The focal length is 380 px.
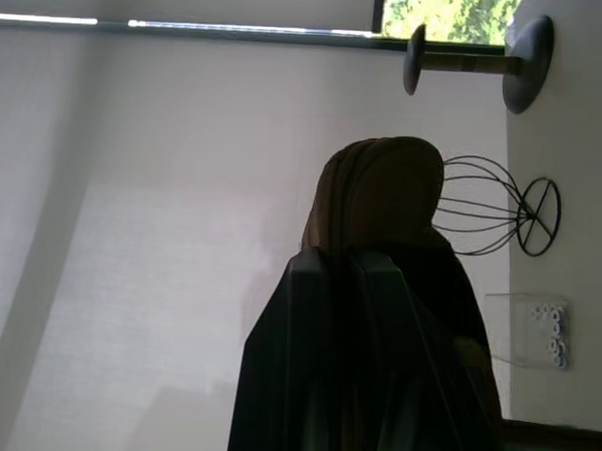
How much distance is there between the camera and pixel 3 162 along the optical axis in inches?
37.43

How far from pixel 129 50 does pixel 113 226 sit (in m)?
0.488

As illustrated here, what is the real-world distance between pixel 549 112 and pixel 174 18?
3.047 ft

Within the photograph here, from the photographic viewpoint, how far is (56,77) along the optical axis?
1005 millimetres

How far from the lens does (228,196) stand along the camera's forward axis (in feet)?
2.838

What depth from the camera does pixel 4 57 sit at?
1041 millimetres

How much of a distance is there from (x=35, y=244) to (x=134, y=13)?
2.171 feet

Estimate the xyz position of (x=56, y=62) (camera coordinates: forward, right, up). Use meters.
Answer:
(1.018, -0.663, 0.443)

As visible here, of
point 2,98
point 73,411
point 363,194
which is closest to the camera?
point 363,194

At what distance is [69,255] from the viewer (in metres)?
0.866

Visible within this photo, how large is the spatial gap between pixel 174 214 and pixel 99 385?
0.393 m

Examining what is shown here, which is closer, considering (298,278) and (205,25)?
(298,278)

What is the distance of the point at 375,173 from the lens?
4.11 inches

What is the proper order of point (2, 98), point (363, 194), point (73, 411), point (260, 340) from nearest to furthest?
point (260, 340) → point (363, 194) → point (73, 411) → point (2, 98)

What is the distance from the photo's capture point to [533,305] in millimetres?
565

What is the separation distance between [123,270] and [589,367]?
0.843m

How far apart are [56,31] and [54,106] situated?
0.800 ft

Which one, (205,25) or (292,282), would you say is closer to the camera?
(292,282)

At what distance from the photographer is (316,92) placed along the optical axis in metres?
0.919

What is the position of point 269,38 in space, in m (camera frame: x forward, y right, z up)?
(0.979, -0.083, 0.483)

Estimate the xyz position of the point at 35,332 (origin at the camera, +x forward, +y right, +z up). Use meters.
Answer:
(0.825, -0.588, -0.237)

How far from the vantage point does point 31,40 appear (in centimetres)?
104.8

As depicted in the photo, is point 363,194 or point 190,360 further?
point 190,360
